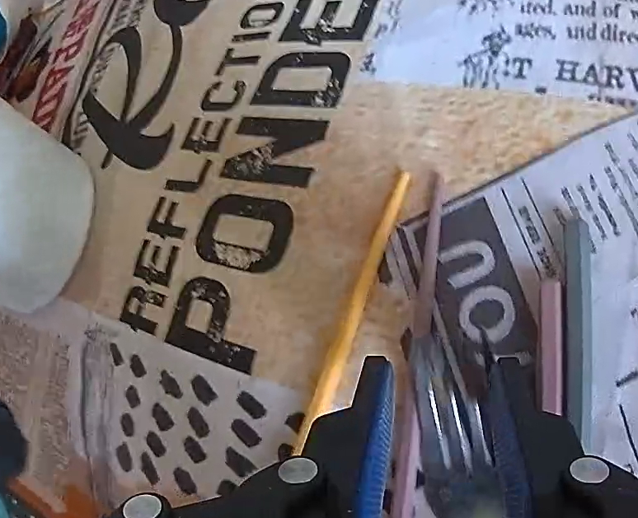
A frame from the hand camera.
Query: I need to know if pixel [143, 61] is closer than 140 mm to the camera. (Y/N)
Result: N
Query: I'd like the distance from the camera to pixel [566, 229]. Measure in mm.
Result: 128
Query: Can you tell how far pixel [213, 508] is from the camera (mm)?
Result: 76
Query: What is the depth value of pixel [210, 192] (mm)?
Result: 192
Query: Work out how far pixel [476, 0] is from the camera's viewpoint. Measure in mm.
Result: 169
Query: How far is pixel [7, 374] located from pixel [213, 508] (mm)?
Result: 209
